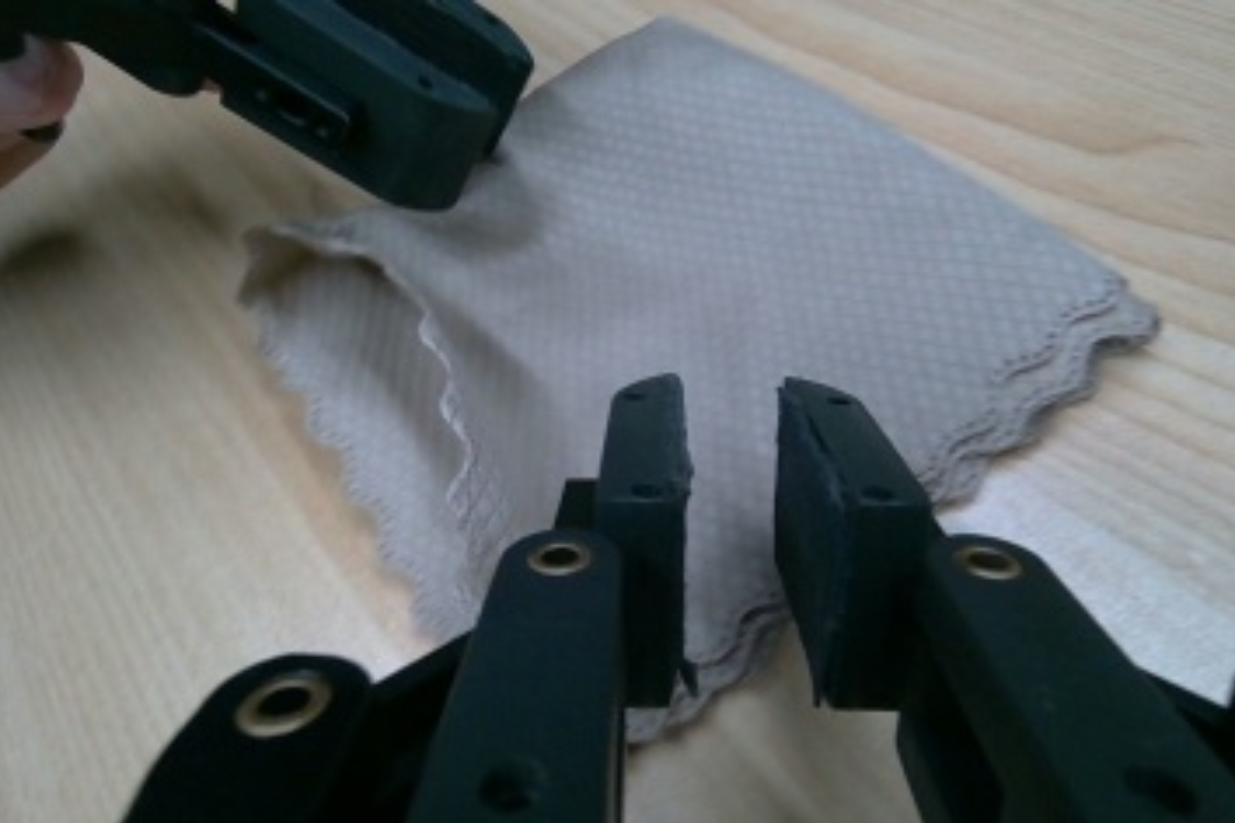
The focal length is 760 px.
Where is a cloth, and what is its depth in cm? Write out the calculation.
Location: (709, 231)
Opposite edges: (381, 552), (895, 134)
Span in the image = sqrt((895 - 381)**2 + (552 - 134)**2) = 663 px
Actual span ~ 12.9 cm
Distance from the camera = focal length * actual span / span in the image = 760 * 12.9 / 663 = 14.8 cm
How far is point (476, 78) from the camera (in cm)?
14.7
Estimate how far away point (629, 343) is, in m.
0.14
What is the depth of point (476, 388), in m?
0.14
